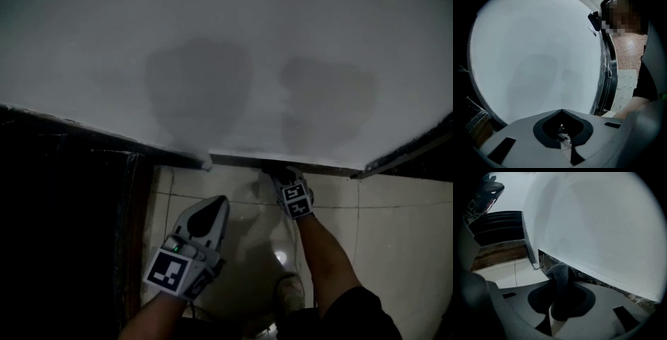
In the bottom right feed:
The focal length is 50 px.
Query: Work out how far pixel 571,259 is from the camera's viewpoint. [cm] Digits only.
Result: 12.7
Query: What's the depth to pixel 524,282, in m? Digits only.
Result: 0.168
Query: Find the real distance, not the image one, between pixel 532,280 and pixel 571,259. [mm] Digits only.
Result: 198
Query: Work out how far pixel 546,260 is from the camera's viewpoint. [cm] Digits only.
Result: 18.3
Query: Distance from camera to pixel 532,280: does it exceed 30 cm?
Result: no
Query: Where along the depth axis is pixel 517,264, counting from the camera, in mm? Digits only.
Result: 266
